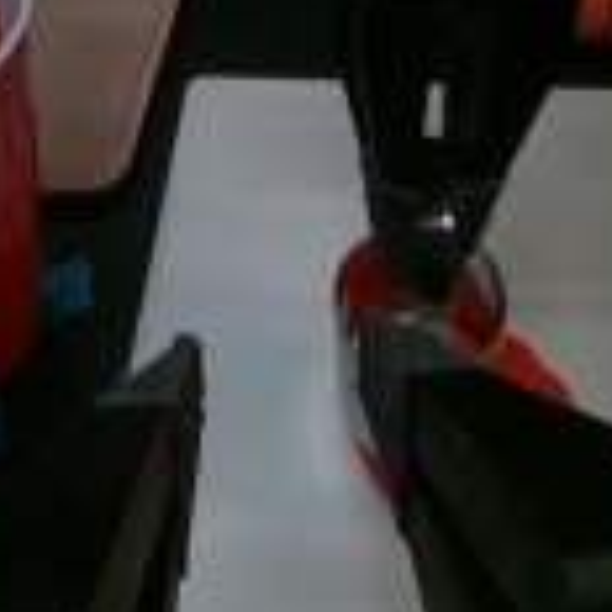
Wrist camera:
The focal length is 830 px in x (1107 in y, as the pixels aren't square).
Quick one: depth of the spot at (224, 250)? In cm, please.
Roughly 34 cm.
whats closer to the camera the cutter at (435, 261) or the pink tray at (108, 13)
Looks like the cutter.
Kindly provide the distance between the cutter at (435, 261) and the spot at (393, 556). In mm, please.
About 76 mm.
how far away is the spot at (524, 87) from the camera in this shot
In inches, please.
I'd say 9 in.
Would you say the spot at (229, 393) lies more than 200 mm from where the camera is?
Yes
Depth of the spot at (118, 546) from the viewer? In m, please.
About 0.08 m.
